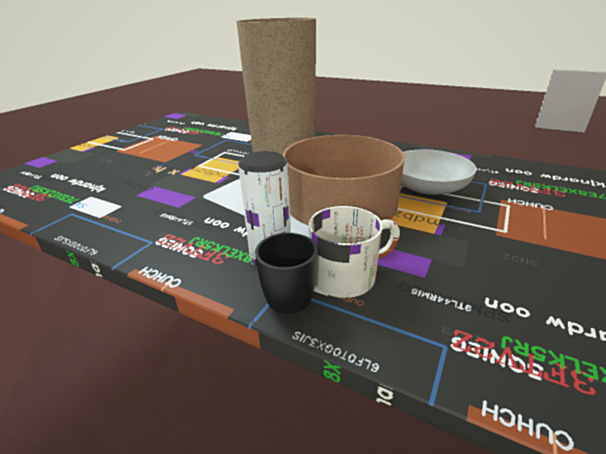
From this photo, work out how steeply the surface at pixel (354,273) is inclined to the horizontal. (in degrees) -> 88
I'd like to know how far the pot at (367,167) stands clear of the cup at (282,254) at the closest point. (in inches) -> 4.4
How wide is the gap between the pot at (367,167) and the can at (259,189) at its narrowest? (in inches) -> 2.4
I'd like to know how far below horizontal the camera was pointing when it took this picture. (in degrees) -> 32
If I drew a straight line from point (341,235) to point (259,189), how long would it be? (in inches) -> 4.8
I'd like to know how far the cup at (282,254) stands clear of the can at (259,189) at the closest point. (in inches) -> 0.7
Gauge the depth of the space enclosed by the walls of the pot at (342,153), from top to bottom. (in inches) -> 2.9
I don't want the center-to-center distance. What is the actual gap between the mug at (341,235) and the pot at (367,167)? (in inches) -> 2.2
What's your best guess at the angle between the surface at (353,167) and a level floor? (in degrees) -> 90
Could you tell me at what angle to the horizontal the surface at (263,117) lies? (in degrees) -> 88
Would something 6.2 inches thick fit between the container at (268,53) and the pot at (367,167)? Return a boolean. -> false
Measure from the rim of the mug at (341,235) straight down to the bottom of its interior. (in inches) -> 2.5
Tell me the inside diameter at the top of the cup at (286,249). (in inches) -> 2.2
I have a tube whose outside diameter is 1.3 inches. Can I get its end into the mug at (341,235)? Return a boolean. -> true
